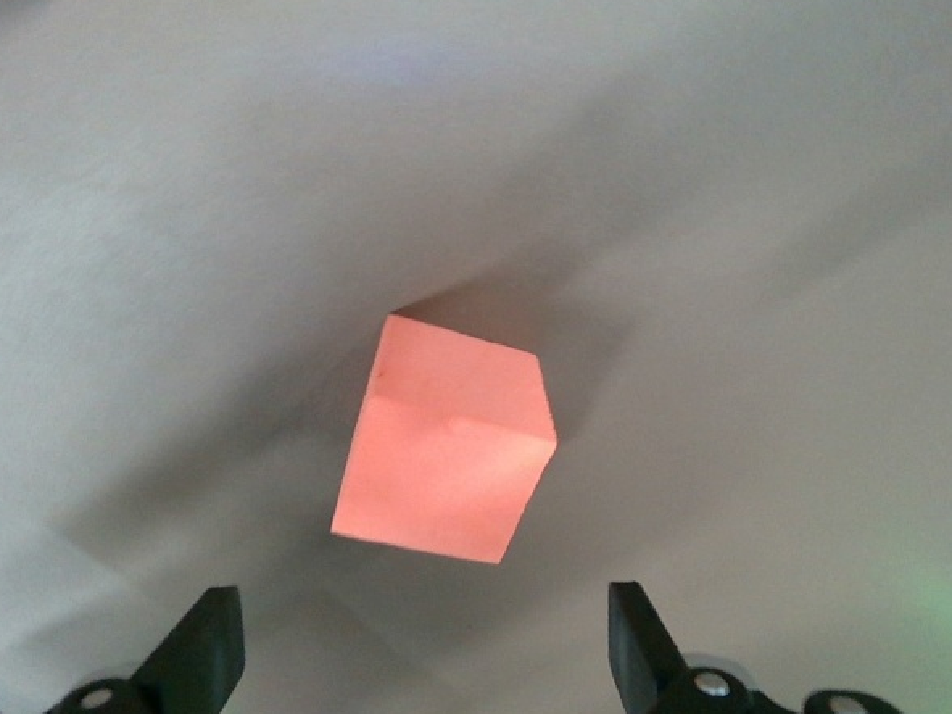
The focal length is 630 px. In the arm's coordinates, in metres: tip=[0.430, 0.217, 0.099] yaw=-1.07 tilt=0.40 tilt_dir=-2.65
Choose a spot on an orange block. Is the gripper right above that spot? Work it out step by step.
Orange block: at (445, 456)
Going straight down, the gripper lands at: (433, 506)
Error right in the picture ≈ 0.004 m
Error up in the picture ≈ 0.020 m
Picture right, in the arm's axes = (cos(yaw), sin(yaw)) = (cos(-1.07), sin(-1.07)) = (0.480, -0.877)
Picture up, in the arm's axes = (-sin(yaw), cos(yaw)) = (0.877, 0.480)
Move = error right × picture right + error up × picture up = 0.004 × (0.480, -0.877) + 0.020 × (0.877, 0.480) = (0.019, 0.006) m
New position = tip + move = (0.430, 0.217) + (0.019, 0.006) = (0.449, 0.223) m
Length of the move = √(0.019² + 0.006²) = 0.01992 m
Lined up (within 0.02 m)? 0.01992 < 0.02, so yes
